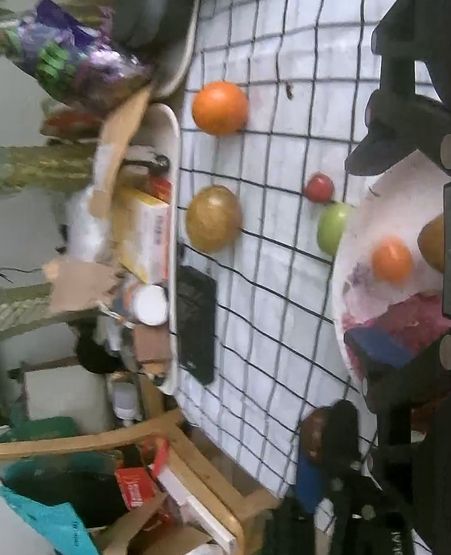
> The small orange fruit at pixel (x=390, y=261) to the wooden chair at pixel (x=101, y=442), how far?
87.1 cm
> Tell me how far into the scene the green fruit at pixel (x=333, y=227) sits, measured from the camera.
22.1 cm
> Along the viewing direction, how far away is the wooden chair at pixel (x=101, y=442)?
79.5 cm
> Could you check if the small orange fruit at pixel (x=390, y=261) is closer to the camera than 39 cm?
Yes
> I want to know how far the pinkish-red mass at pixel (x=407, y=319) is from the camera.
15.0 cm
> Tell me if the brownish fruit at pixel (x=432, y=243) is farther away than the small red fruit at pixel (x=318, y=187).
No
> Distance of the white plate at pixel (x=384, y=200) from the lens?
18.3 cm
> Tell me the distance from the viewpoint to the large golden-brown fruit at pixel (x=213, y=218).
29.9 cm
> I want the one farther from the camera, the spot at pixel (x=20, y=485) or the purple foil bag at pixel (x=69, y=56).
The spot at pixel (x=20, y=485)
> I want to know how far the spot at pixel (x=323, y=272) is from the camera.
26.3 cm
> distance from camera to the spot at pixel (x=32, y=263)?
96.2 cm
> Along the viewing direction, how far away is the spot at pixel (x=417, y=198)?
17.4 cm
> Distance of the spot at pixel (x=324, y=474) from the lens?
14.4 cm
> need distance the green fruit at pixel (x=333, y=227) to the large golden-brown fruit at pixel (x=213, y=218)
11.6 cm
